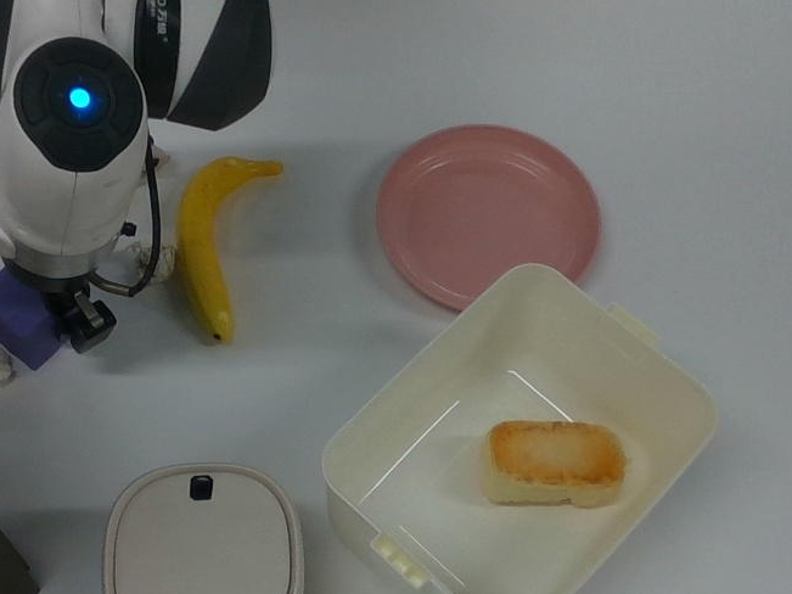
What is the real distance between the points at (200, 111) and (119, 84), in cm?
9.8
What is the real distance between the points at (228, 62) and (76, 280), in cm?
20.7
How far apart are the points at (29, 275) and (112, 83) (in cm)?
21.2
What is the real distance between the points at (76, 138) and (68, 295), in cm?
23.9
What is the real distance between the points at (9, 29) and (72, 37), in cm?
5.6
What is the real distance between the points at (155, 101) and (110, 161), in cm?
9.7
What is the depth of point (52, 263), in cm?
70.7
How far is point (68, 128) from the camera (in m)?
0.578
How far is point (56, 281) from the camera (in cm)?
76.4
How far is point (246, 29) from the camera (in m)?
0.653
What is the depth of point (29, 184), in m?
0.601
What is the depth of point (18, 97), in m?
0.574
